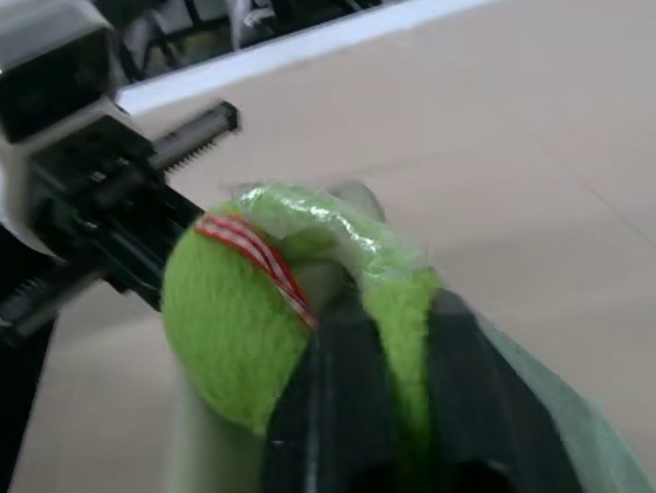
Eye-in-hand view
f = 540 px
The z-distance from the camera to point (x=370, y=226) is 9.4cm.
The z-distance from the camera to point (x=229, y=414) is 9.9cm.
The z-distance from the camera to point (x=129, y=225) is 18.9cm.
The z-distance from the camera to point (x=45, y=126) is 17.3cm.
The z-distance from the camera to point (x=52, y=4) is 15.3cm.
